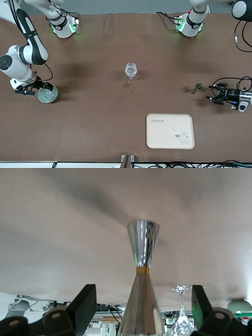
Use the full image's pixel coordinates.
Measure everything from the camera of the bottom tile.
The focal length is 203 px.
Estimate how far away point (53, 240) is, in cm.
27.8
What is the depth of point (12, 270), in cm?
42.2
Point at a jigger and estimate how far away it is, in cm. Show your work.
Location: (141, 279)
Edge pixels: (136, 220), (141, 334)
Size in pixels = √((141 − 136)² + (334 − 220)²) = 114 px
Real size ≈ 11.6 cm
Distance = focal length × real size ÷ size in pixels = 203 × 11.6 ÷ 114 = 20.7 cm
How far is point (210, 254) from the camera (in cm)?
34.3
